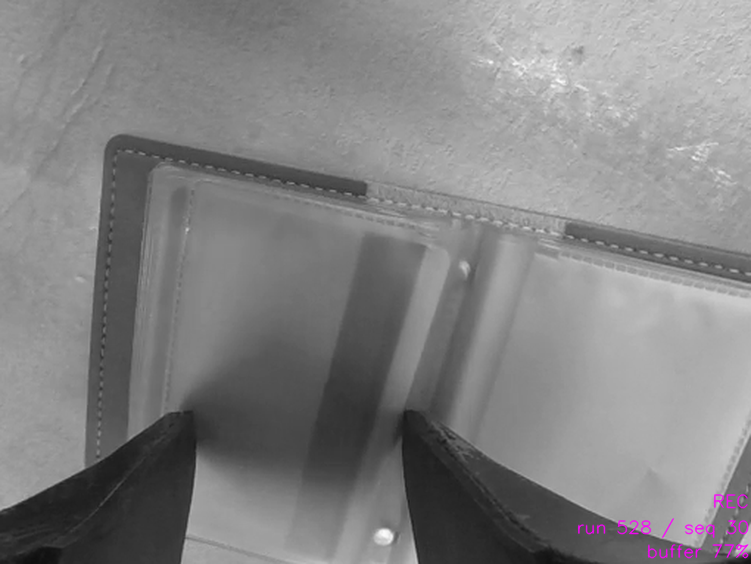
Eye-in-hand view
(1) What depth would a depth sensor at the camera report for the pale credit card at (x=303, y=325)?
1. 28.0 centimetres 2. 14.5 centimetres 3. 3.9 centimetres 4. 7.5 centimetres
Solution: 2
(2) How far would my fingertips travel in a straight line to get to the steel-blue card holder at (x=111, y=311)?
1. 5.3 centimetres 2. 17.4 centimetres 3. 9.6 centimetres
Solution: 1
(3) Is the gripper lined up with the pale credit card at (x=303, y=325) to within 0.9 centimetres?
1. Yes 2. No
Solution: 2
